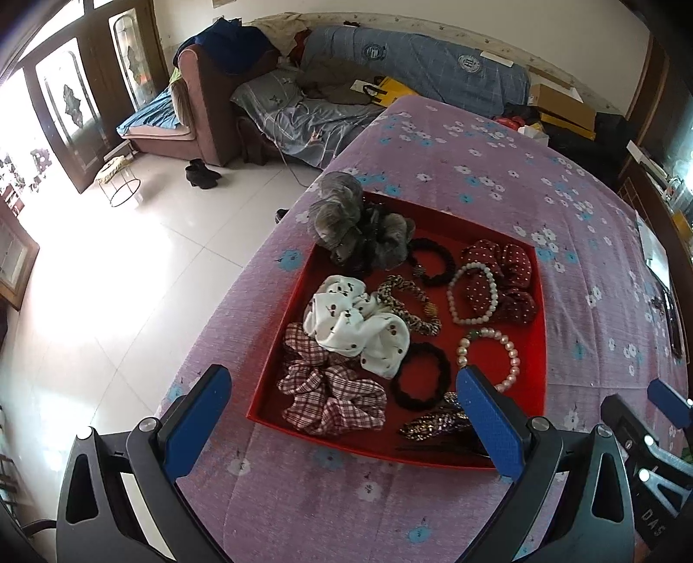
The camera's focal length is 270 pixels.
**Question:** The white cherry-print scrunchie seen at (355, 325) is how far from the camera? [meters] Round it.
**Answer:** roughly 0.17 meters

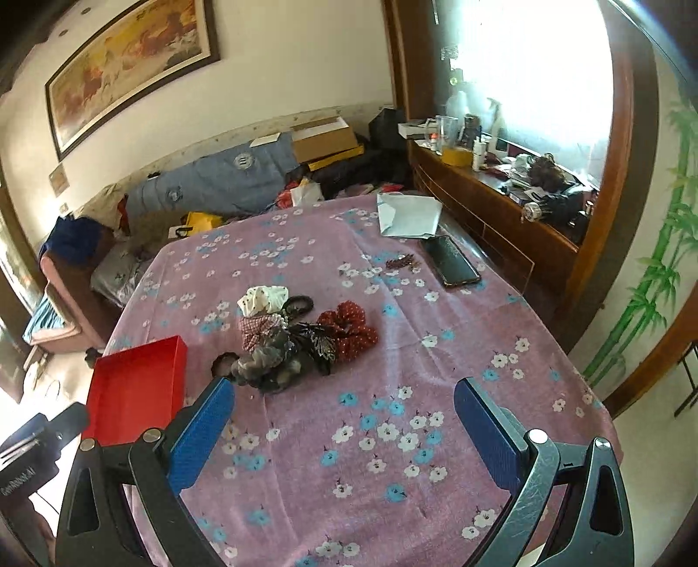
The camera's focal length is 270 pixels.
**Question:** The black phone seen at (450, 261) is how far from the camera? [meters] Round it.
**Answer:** roughly 0.50 meters

